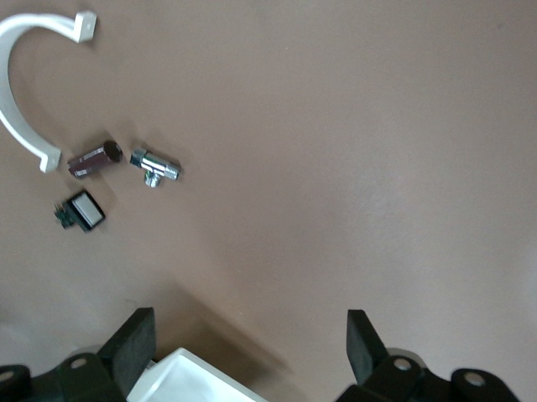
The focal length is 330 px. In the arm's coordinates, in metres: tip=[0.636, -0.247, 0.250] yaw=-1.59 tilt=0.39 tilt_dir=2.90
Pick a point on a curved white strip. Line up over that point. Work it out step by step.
Curved white strip: pixel (79, 29)
Going straight down, the gripper lands at: (280, 160)
Gap right in the image ≈ -0.202 m
Gap up in the image ≈ 0.146 m
Image right, in the arm's axes = (cos(yaw), sin(yaw)) = (cos(-1.59), sin(-1.59)) = (-0.019, -1.000)
Image up, in the arm's axes = (-sin(yaw), cos(yaw)) = (1.000, -0.019)
Move = gap right × image right + gap up × image up = -0.202 × (-0.019, -1.000) + 0.146 × (1.000, -0.019) = (0.150, 0.199) m
New position = tip + move = (0.636, -0.247) + (0.150, 0.199) = (0.786, -0.048) m
Distance to move = √(0.150² + 0.199²) = 0.249 m
Already lined up (within 0.02 m)? 0.249 ≥ 0.02, so no
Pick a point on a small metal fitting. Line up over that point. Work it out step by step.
Small metal fitting: pixel (159, 167)
Going straight down, the gripper lands at: (280, 160)
Gap right in the image ≈ -0.147 m
Gap up in the image ≈ -0.005 m
Image right, in the arm's axes = (cos(yaw), sin(yaw)) = (cos(-1.59), sin(-1.59)) = (-0.019, -1.000)
Image up, in the arm's axes = (-sin(yaw), cos(yaw)) = (1.000, -0.019)
Move = gap right × image right + gap up × image up = -0.147 × (-0.019, -1.000) + (-0.005) × (1.000, -0.019) = (-0.002, 0.147) m
New position = tip + move = (0.636, -0.247) + (-0.002, 0.147) = (0.634, -0.100) m
Distance to move = √((-0.002)² + 0.147²) = 0.147 m
Already lined up (within 0.02 m)? 0.147 ≥ 0.02, so no
